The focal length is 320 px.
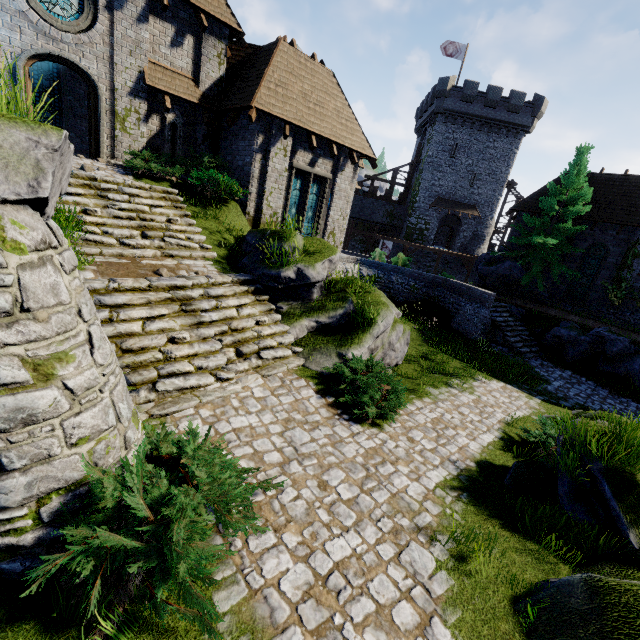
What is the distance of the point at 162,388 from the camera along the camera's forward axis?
5.79m

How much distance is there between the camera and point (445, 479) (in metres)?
6.22

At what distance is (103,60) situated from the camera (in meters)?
10.9

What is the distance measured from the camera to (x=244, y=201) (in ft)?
43.2

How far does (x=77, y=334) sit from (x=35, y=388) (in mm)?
601

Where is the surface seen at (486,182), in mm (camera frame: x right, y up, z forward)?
(19317, 15952, 37125)

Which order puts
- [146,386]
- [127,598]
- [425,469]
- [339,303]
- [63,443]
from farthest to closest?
[339,303] > [425,469] > [146,386] > [63,443] > [127,598]

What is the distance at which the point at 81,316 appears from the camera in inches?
131

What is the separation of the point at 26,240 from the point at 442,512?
21.7ft

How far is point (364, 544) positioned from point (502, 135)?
43737mm

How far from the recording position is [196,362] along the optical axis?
6.62 metres

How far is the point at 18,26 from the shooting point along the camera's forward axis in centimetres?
943

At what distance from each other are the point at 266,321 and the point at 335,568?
5.90 metres

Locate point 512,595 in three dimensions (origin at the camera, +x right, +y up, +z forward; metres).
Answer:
(2.57, -3.67, 4.27)

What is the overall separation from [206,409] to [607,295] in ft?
84.2

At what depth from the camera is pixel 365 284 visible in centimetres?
1127

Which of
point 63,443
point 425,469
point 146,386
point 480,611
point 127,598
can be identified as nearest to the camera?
point 127,598

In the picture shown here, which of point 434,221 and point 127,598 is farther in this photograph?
point 434,221

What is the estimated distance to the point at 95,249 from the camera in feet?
24.9

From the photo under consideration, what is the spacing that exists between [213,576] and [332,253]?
869 cm

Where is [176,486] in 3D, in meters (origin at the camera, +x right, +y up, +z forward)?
(-1.85, -2.14, 4.12)

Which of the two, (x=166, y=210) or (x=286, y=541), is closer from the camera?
(x=286, y=541)

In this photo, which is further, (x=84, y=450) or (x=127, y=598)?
(x=84, y=450)
